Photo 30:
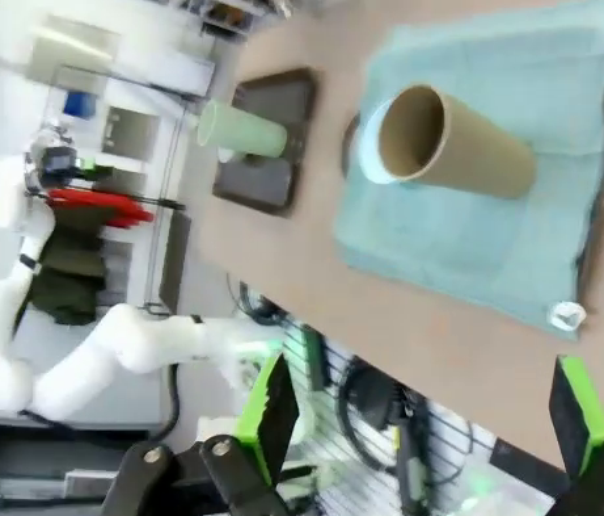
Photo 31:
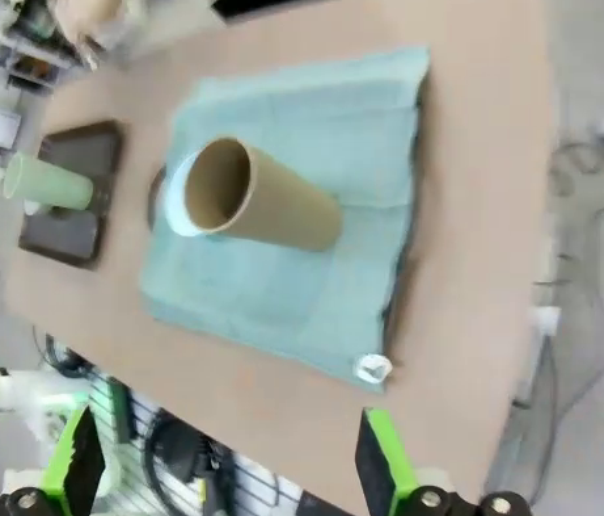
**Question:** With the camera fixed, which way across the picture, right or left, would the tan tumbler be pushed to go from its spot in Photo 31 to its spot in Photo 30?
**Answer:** Right.

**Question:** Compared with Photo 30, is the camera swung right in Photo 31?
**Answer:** Yes.

